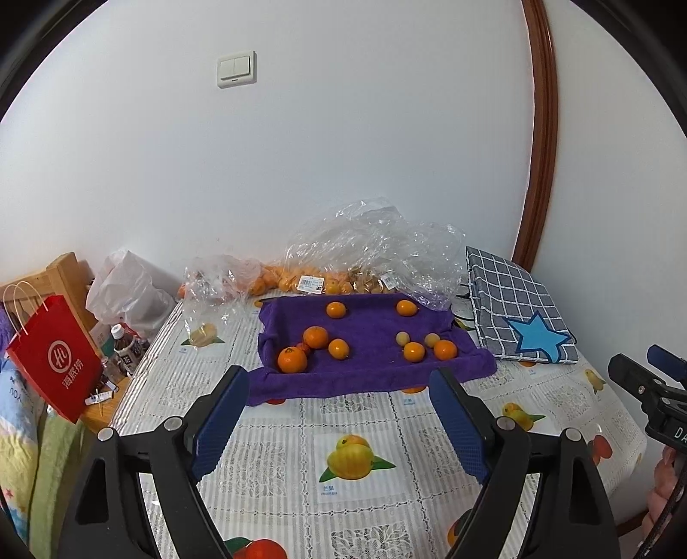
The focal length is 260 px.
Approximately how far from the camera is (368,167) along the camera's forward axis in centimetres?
55.8

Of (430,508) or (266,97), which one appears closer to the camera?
(430,508)

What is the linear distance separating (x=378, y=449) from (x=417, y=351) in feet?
0.55

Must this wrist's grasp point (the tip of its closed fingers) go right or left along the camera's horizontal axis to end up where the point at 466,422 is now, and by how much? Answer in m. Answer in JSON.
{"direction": "right", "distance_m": 0.043}

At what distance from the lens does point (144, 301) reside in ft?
1.72

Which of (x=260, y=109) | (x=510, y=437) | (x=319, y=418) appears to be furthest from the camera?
(x=260, y=109)

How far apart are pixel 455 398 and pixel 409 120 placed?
0.62 m

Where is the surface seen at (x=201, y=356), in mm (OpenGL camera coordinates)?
(-239, -100, -402)

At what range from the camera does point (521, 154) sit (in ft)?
1.76

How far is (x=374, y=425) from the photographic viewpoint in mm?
310

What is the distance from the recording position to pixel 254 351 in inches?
16.74

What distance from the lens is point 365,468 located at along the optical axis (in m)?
0.25

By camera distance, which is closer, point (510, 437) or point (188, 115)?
point (510, 437)

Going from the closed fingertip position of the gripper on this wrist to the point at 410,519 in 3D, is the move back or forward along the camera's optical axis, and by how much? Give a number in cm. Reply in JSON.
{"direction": "forward", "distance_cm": 6.6}

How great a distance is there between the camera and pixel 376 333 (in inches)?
18.44

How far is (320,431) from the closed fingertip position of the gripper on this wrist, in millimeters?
216

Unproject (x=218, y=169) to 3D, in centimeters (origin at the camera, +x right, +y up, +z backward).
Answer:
(-28.6, 30.0, -51.9)

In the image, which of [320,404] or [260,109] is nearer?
[320,404]

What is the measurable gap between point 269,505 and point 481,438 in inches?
10.16

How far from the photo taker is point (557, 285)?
1.838 ft

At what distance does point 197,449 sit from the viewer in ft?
0.20

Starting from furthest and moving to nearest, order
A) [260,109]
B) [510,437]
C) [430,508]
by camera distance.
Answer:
[260,109]
[430,508]
[510,437]

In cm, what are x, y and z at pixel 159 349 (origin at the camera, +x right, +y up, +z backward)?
(-33.9, -9.6, -40.6)

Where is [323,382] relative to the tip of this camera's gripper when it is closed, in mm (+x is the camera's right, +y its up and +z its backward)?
(-22, -77, -210)

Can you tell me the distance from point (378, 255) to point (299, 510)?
50.8 cm

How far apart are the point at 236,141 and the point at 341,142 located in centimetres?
23.9

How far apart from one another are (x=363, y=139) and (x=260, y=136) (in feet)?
0.77
